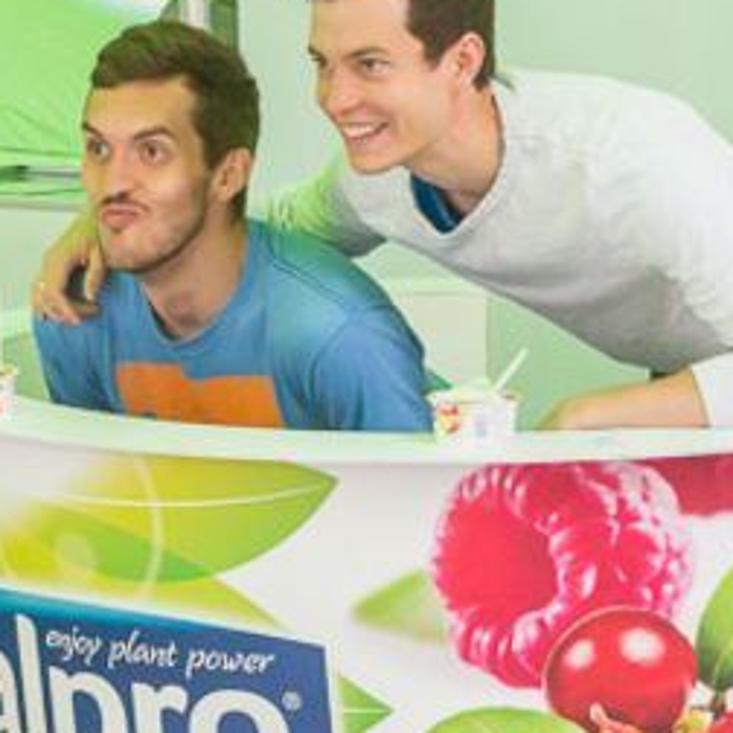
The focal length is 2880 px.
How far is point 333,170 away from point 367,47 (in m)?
0.34

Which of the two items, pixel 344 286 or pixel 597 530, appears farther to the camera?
pixel 344 286

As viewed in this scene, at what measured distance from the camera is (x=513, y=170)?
2324 millimetres

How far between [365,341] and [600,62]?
2.67 feet

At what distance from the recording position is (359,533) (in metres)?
2.03

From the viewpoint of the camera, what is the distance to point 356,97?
7.45 ft

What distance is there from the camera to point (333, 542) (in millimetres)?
2033

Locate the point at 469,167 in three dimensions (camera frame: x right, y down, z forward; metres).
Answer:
(0.08, -0.16, 2.32)

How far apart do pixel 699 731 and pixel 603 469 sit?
0.22 m

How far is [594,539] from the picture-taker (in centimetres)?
203

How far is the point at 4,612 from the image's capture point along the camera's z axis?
221 cm

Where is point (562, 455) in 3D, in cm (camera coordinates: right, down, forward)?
(13, 6, 197)

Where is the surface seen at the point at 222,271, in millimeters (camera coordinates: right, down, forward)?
(-119, -78, 2395)

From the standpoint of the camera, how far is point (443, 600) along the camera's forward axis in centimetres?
203

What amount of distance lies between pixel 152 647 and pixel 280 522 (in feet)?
0.50

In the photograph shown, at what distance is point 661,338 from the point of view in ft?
8.03

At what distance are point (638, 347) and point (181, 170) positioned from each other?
434 millimetres

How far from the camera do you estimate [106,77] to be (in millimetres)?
2376

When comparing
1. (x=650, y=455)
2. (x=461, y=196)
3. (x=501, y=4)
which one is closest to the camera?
(x=650, y=455)

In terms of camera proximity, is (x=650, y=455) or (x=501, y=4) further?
(x=501, y=4)

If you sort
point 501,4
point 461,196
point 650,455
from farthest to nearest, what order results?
point 501,4 > point 461,196 > point 650,455

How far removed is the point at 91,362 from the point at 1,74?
253cm
